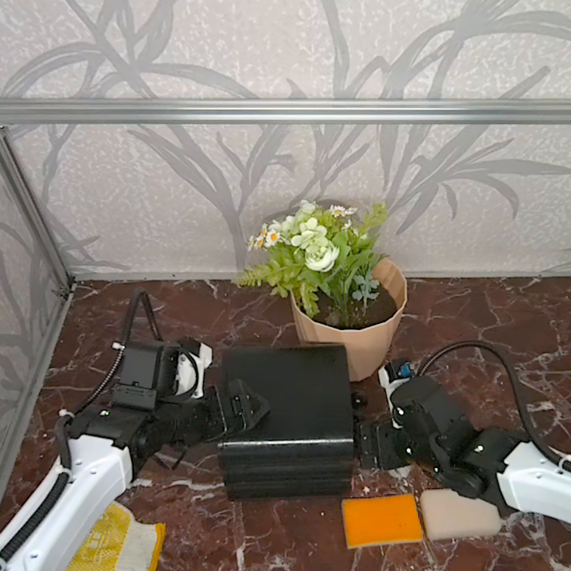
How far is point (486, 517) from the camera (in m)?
0.89
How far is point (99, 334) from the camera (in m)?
1.14
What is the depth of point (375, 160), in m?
1.07
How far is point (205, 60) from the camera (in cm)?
91.9
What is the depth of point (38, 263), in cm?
118.3
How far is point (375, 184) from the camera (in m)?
1.10
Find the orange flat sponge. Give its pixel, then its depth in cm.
(377, 521), 88.7 cm
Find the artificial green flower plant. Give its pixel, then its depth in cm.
(328, 258), 83.7 cm
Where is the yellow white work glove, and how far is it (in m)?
(117, 544), 0.864 m
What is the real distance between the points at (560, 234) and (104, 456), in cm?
103.0
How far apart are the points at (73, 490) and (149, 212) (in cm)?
74.7
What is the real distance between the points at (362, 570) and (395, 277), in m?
0.48
